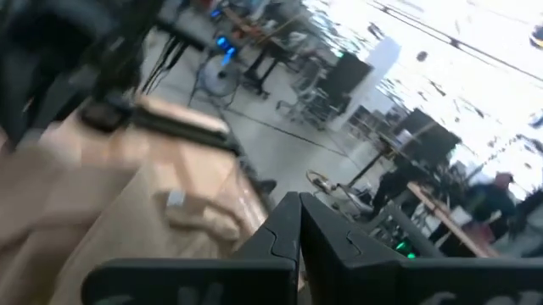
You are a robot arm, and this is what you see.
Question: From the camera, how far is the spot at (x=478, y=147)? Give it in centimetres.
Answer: Around 324.7 centimetres.

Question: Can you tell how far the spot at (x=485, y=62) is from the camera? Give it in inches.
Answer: Approximately 133.7 inches.

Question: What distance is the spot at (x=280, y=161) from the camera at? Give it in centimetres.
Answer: Looks like 355.5 centimetres.

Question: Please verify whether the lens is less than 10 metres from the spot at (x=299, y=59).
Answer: yes

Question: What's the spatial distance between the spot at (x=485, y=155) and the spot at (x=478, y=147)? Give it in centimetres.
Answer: About 11.9 centimetres, straight-line.

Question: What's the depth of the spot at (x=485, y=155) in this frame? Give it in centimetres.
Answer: I'd estimate 317.4 centimetres.

